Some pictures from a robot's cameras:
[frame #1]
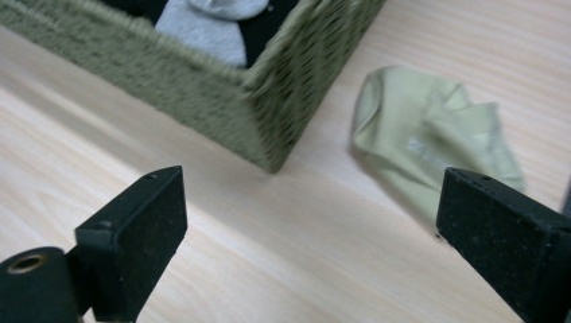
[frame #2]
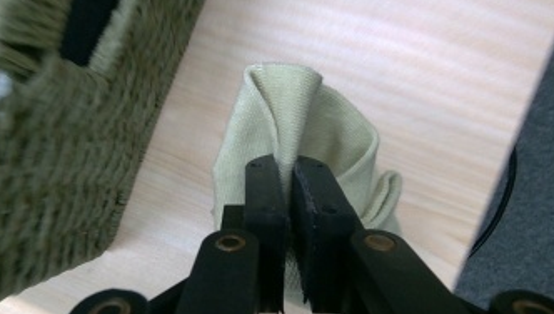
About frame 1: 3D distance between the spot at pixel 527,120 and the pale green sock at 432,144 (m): 0.08
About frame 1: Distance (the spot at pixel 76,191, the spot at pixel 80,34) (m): 0.13
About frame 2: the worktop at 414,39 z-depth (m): 0.20
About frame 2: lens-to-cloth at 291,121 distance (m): 0.11
